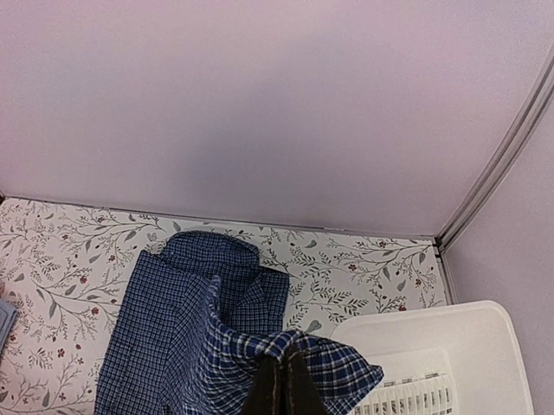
the spot at pixel [386, 326] camera range:
13 inches
estimated depth of the spot at pixel [35, 242]:
20 inches
distance camera to the spot at pixel [276, 239]:
23 inches
